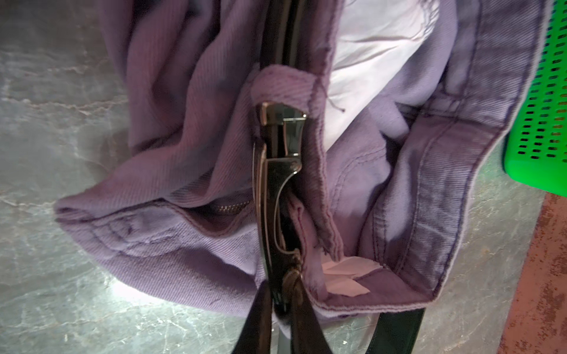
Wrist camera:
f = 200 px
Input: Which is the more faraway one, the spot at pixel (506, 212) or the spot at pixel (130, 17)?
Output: The spot at pixel (506, 212).
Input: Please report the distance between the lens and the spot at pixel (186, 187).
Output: Roughly 9.9 cm.
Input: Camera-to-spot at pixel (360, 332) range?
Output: Roughly 22.3 cm.
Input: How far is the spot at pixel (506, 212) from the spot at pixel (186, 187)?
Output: Roughly 44.0 cm.
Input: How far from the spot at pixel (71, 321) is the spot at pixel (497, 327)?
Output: Roughly 60.7 cm.
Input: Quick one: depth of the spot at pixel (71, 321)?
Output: Roughly 12.1 cm.
